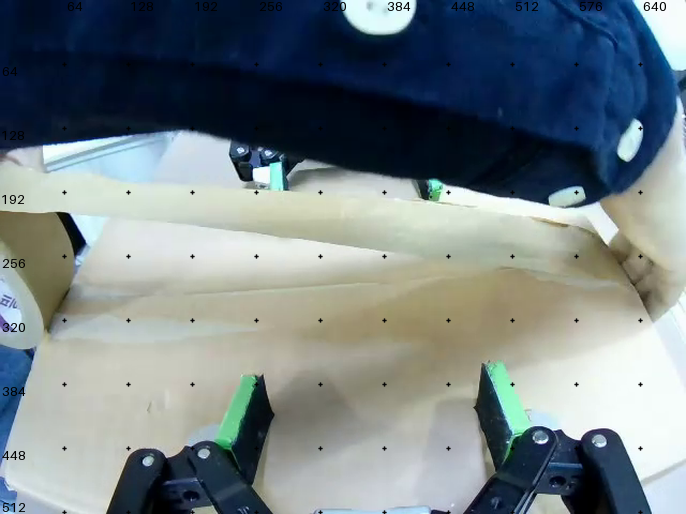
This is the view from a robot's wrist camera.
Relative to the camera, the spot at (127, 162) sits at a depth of 91 cm.
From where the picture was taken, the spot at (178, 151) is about 56 cm away.
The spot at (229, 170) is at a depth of 50 cm.
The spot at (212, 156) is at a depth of 53 cm.
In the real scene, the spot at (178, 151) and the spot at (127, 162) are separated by 49 cm, point to point.
